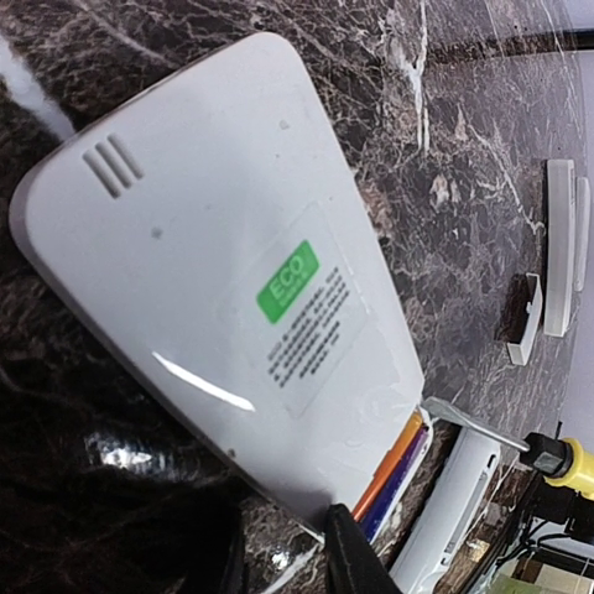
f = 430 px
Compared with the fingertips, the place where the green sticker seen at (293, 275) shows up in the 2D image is higher.
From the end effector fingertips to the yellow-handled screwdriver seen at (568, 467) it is 10.6 cm.
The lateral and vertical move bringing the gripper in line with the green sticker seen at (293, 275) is 0.0 cm to the right and 6.2 cm up.
